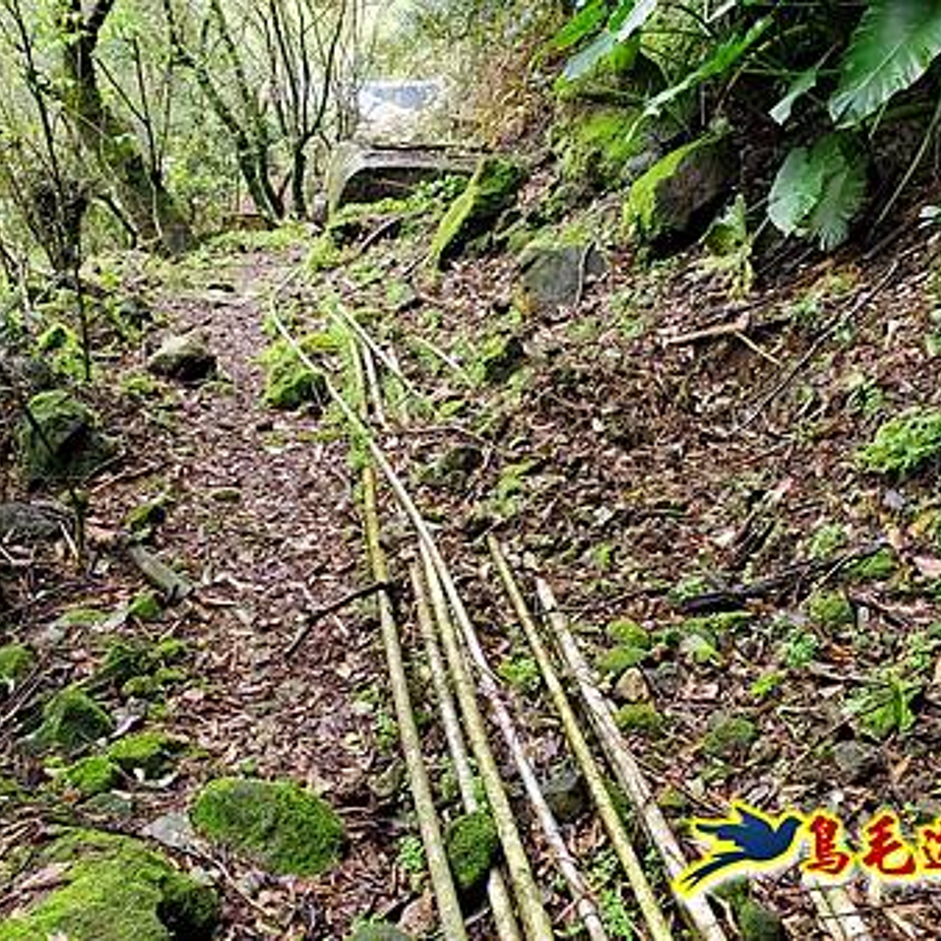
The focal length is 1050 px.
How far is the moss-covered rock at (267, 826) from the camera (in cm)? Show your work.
Edge pixels: (198, 791), (339, 861)
Actual size ≈ 30.6 cm
Size in the image = √((339 - 198)² + (861 - 791)²) = 157 px
Depth = focal length · actual size / size in the image = 1050 · 30.6 / 157 = 204.6 cm
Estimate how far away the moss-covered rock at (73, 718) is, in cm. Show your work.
Edge pixels: (34, 731), (113, 730)
Actual size ≈ 17.9 cm
Size in the image = √((113 - 34)² + (731 - 730)²) = 79 px
Depth = focal length · actual size / size in the image = 1050 · 17.9 / 79 = 237.9 cm
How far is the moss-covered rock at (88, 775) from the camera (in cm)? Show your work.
Edge pixels: (64, 784), (120, 768)
Actual size ≈ 12.4 cm
Size in the image = √((120 - 64)² + (784 - 768)²) = 58 px
Depth = focal length · actual size / size in the image = 1050 · 12.4 / 58 = 224.5 cm
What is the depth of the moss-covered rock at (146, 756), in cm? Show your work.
Edge pixels: (107, 746), (182, 751)
Actual size ≈ 16.6 cm
Size in the image = √((182 - 107)² + (751 - 746)²) = 75 px
Depth = focal length · actual size / size in the image = 1050 · 16.6 / 75 = 232.4 cm
